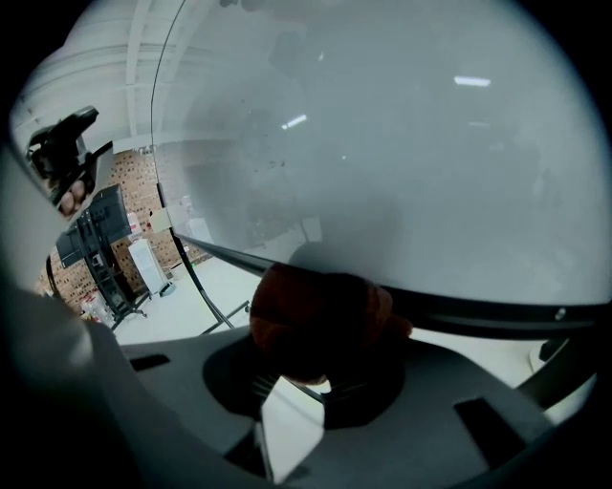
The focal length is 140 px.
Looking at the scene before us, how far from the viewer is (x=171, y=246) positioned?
2.14 m

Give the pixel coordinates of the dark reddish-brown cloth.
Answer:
(320, 320)
